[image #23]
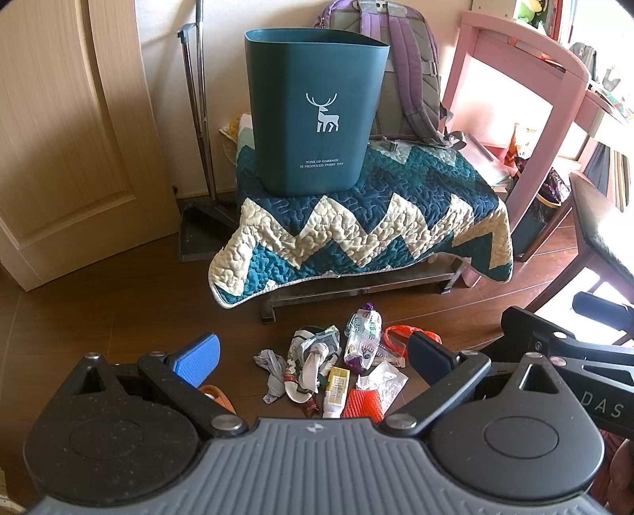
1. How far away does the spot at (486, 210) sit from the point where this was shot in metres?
0.599m
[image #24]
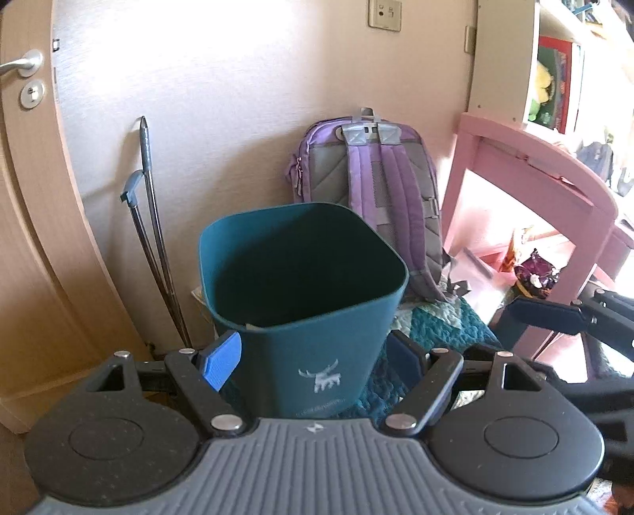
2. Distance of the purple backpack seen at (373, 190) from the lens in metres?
0.584m
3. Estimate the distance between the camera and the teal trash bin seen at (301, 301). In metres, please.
0.549m
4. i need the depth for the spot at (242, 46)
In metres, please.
0.461m
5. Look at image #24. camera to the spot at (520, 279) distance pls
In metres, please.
0.878m
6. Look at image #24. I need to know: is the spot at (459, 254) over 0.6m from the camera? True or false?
true
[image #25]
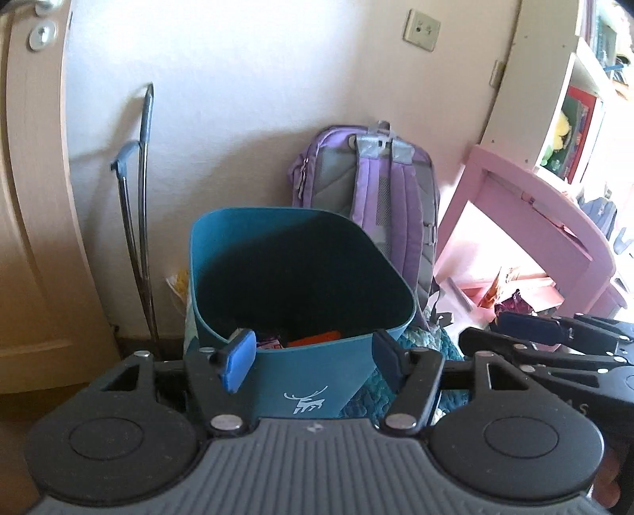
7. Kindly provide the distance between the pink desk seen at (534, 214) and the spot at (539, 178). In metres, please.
0.086m
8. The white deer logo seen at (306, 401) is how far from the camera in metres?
0.297m
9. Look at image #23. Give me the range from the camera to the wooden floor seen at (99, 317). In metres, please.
0.763m
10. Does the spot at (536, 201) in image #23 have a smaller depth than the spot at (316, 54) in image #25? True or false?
false
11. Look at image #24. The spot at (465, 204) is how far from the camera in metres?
0.896m
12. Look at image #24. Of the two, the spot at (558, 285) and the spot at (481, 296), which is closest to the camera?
the spot at (558, 285)
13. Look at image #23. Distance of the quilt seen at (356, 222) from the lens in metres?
0.544m
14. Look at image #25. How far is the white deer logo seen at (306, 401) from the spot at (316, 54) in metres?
0.586m
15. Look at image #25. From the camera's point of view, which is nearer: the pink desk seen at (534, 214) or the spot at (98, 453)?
the spot at (98, 453)
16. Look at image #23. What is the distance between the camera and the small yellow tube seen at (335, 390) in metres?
0.667m
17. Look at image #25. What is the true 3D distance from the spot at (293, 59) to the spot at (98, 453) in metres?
0.612m
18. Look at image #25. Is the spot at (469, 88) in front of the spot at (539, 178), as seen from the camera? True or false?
false
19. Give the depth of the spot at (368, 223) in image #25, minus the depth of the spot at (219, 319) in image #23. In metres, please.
-0.253m
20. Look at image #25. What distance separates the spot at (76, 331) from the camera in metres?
0.572m
